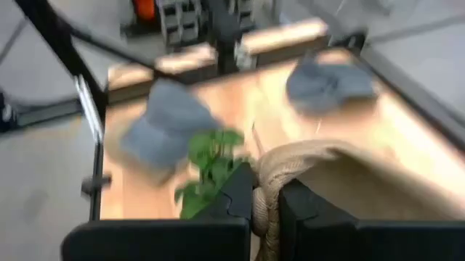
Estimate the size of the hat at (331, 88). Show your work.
Real size: about 22.0 cm
Endpoints: (287, 81), (375, 95)
Apparent size = sqrt((375 - 287)^2 + (95 - 81)^2) = 89 px
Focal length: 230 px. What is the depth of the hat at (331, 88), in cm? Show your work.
Depth = focal length * real size / apparent size = 230 * 22.0 / 89 = 56.9 cm
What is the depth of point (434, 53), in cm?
201.4
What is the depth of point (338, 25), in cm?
243.4
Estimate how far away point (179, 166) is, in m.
0.501
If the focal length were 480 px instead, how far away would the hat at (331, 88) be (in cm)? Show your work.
Depth = focal length * real size / apparent size = 480 * 22.0 / 89 = 118.7 cm
